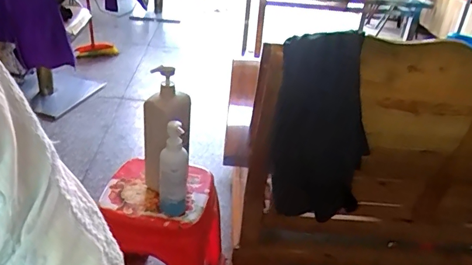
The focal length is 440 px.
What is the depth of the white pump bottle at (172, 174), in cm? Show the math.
Edges: (174, 120), (174, 217)
Physical size ≈ 22.4 cm
Size in the image = 217 − 120 = 97 px
Distance = focal length × physical size ÷ size in the image = 440 × 22.4 ÷ 97 = 101.6 cm
